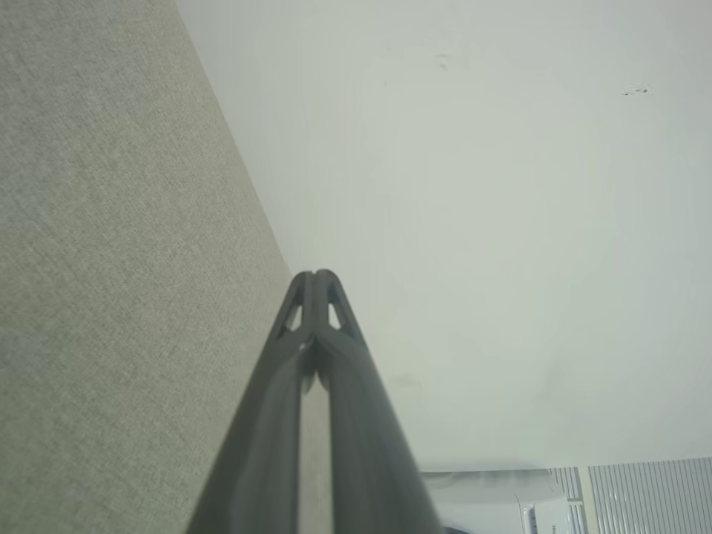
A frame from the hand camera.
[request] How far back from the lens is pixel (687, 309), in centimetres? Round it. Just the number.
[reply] 79
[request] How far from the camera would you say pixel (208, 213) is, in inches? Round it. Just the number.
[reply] 11
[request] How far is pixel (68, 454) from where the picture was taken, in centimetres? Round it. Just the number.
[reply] 14
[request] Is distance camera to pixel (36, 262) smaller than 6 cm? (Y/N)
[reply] N
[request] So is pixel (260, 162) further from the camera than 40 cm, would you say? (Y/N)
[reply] Y
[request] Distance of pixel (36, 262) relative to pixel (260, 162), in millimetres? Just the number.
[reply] 472
